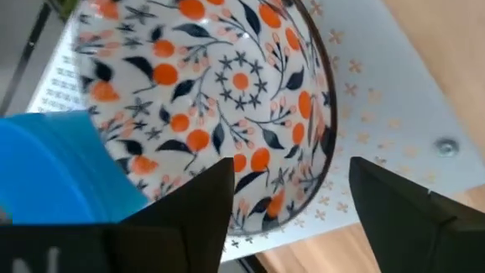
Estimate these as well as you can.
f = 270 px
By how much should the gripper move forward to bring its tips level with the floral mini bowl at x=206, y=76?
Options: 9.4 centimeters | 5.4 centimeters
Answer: 5.4 centimeters
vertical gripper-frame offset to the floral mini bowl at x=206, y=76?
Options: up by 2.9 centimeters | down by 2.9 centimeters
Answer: up by 2.9 centimeters
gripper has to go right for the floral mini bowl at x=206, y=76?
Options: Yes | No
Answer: No
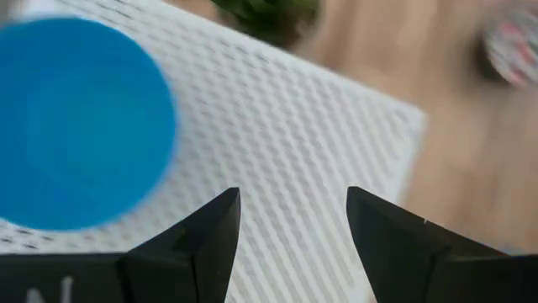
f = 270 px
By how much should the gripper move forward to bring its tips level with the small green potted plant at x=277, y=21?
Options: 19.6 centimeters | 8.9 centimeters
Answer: 19.6 centimeters
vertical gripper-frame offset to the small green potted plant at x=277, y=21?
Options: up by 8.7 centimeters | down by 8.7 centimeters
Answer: up by 8.7 centimeters
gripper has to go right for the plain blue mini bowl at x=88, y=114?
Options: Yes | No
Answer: No
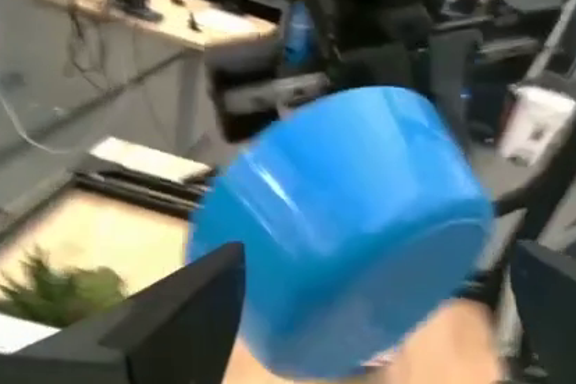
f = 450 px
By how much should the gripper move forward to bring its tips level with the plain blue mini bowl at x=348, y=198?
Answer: 2.2 centimeters.
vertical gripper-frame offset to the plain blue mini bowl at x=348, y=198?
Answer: Up by 0.9 centimeters.
